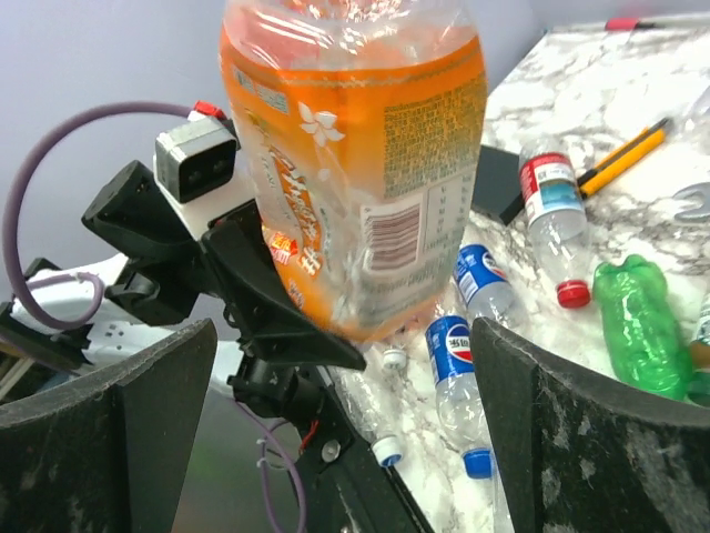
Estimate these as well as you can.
Suppose the photo is turned upside down. Does the green bottle @ x=649, y=354 end up nearer the top than the blue cap @ x=477, y=460?
no
Which side of the blue-capped bottle @ x=489, y=297, left or right from the camera's view, can a gripper come in from sideways with no risk of bumping the green bottle @ x=649, y=354?
left
Does nudging the green bottle @ x=649, y=354 on its right side, as the camera sees it, move it farther or closer, relative to the blue-capped bottle @ x=489, y=297?
closer
If only the blue cap @ x=477, y=460 can be moved, which way, left or right, should it go in the camera image to line up with the gripper?
left
In top-left-origin pixel coordinates, is the y of the blue cap @ x=477, y=460 minus the y of the green bottle @ x=649, y=354 positive or negative?
positive
